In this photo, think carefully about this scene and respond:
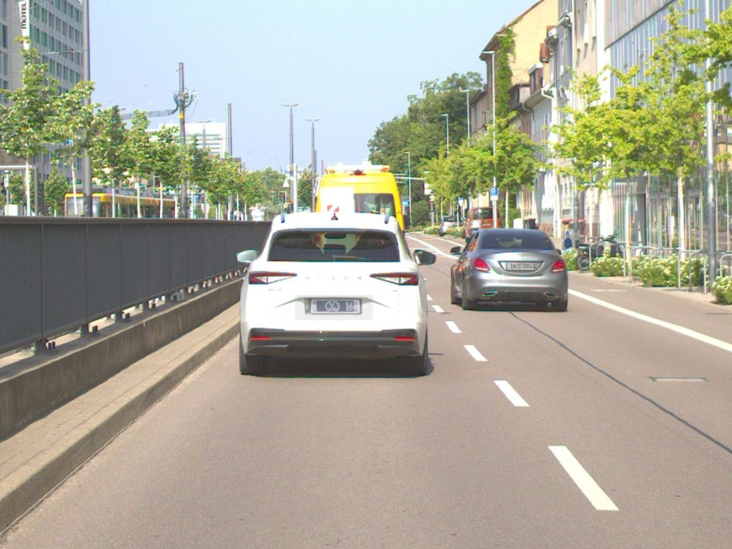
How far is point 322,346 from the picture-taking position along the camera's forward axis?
1949 cm

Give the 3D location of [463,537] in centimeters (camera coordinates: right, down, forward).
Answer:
(47, 127, 1032)

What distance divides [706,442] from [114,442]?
4108mm

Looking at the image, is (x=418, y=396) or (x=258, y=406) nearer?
(x=258, y=406)

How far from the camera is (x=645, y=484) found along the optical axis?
12.4 meters

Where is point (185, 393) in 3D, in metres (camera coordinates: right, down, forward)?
(-1.55, 1.02, 18.29)

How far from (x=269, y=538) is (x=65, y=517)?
129 centimetres

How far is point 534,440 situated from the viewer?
48.9 ft

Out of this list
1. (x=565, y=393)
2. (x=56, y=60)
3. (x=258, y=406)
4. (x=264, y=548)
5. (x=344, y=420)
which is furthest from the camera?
(x=56, y=60)

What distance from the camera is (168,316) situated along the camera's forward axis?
2183 centimetres

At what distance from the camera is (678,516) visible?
11114mm

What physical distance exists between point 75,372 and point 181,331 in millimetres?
7551

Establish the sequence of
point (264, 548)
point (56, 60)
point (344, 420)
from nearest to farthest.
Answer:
point (264, 548), point (344, 420), point (56, 60)

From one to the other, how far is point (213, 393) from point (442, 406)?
7.59 ft

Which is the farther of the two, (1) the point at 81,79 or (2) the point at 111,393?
(1) the point at 81,79

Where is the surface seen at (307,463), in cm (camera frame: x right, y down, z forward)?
(-37, 117, 1331)

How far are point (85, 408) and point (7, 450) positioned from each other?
9.00ft

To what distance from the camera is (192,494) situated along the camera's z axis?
1182cm

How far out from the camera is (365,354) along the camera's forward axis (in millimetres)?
19492

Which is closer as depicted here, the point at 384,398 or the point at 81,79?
the point at 384,398

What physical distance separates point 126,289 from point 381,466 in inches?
278

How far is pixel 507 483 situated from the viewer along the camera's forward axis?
1259cm

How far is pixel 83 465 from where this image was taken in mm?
12468
